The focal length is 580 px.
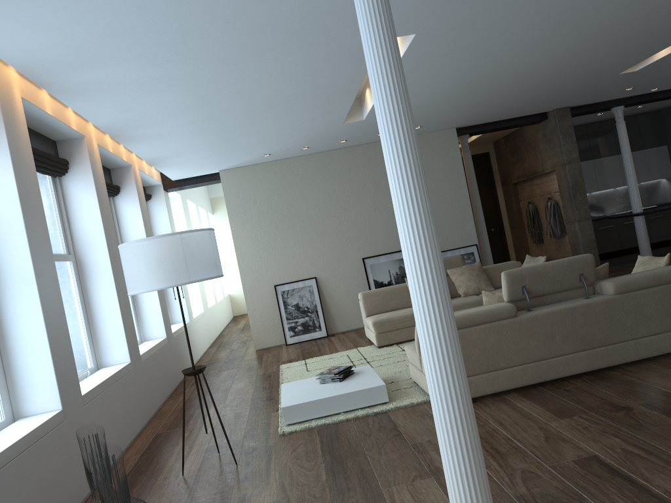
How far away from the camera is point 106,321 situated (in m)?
5.86

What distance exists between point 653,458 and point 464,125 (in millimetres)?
7538

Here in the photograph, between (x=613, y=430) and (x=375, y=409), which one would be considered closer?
(x=613, y=430)

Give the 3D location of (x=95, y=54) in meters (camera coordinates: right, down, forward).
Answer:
(-1.61, -1.33, 3.90)

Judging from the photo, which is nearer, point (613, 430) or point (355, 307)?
point (613, 430)

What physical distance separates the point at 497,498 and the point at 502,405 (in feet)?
4.84

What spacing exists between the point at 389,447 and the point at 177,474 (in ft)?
5.19

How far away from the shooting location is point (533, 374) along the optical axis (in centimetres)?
456

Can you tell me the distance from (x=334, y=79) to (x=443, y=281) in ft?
11.7

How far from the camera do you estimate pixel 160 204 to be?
9638 mm

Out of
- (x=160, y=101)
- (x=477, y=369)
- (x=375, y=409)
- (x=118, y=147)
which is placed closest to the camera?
(x=477, y=369)

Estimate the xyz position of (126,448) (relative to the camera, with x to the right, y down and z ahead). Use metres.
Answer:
(-1.88, 1.78, 5.25)

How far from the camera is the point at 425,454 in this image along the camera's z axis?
12.2ft

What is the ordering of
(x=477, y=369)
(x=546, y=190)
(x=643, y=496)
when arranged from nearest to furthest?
(x=643, y=496) → (x=477, y=369) → (x=546, y=190)

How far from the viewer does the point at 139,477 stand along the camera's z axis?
438cm

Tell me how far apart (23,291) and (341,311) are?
19.9 ft

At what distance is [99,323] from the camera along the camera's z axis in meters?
5.85

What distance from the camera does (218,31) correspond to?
12.9ft

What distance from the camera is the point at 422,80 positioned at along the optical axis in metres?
6.32

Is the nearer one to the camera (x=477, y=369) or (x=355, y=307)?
(x=477, y=369)

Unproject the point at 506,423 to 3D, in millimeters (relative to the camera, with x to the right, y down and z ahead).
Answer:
(1169, 1174, 3965)

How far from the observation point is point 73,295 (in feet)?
18.4

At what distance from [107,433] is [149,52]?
3.04 metres
